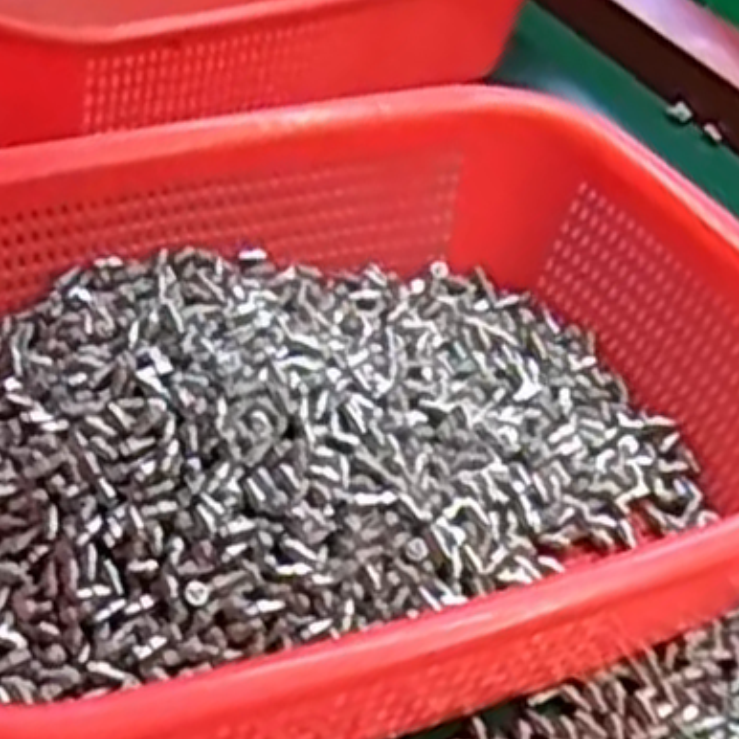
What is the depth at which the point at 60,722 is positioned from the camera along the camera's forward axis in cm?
24.8

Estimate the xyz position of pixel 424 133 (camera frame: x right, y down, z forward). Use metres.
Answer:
(0.017, -0.078, 0.451)

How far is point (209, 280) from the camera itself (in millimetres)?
427

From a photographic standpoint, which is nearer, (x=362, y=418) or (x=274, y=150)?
(x=362, y=418)

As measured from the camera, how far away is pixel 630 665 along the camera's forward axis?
0.370 m

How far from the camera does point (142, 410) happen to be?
1.174ft

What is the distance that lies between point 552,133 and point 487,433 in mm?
103

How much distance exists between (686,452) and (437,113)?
0.135m

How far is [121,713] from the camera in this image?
9.87 inches

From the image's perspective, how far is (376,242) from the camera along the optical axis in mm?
472

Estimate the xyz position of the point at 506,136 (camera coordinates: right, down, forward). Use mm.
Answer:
(44, -76, 450)

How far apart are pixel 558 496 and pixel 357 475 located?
72mm

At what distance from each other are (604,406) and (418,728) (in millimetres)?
146

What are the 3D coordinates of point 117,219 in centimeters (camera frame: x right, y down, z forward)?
(-8.0, -4.8, 41.9)

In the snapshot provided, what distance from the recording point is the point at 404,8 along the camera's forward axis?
549mm

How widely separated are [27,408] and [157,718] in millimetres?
142

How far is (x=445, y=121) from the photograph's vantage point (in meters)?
0.448

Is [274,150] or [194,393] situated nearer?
[194,393]

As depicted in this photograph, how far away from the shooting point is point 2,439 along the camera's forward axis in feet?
1.199
